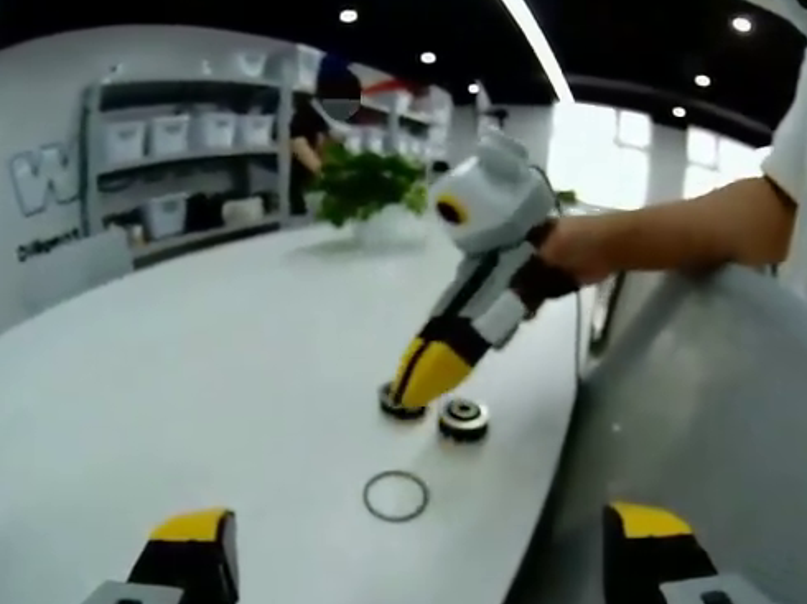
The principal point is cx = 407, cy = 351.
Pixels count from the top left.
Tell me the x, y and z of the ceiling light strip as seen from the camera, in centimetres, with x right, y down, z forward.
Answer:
[190.0, -341.2, 322.9]
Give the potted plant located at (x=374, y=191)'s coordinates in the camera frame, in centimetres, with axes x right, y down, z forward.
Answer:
[-9.6, -40.7, 82.7]
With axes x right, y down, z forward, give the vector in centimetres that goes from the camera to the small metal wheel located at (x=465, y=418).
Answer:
[4.3, 5.4, 27.6]
